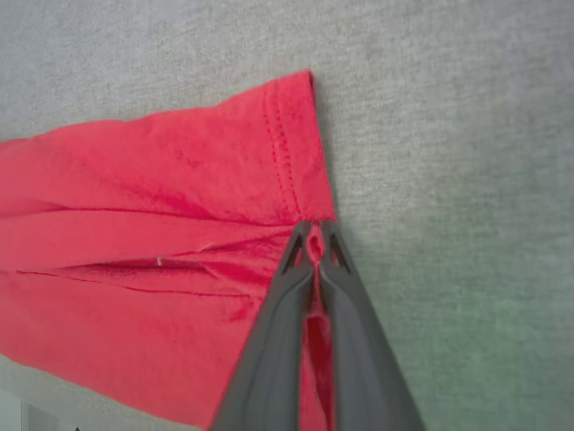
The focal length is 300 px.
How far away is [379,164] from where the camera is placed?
99 millimetres

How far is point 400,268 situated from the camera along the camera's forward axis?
0.319ft

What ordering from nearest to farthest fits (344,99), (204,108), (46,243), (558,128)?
(558,128), (344,99), (204,108), (46,243)

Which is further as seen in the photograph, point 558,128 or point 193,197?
point 193,197

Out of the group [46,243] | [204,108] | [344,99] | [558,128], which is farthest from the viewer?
[46,243]

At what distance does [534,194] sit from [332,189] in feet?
0.207

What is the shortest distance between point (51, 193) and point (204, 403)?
13.7 centimetres

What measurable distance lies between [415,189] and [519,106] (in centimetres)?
3.9

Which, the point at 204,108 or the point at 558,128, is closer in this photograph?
the point at 558,128

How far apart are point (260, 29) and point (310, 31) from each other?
0.023 metres

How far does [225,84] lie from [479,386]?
0.485 feet

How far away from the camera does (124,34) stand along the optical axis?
0.161 m

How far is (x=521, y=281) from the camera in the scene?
0.270 feet

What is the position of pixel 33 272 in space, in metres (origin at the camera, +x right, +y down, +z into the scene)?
(-0.161, 0.036, 0.195)

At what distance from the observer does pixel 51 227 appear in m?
0.176

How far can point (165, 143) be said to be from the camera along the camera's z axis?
0.439 feet

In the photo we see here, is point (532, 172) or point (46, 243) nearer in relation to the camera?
point (532, 172)

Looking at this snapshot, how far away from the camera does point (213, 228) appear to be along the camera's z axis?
0.414ft

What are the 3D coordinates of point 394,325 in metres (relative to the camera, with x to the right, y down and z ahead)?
(0.037, 0.038, 0.099)

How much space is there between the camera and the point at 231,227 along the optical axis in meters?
0.123

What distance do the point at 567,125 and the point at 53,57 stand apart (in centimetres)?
27.0

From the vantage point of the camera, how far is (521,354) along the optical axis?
8.3 centimetres

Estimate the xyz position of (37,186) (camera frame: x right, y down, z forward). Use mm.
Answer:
(-138, -16, 170)
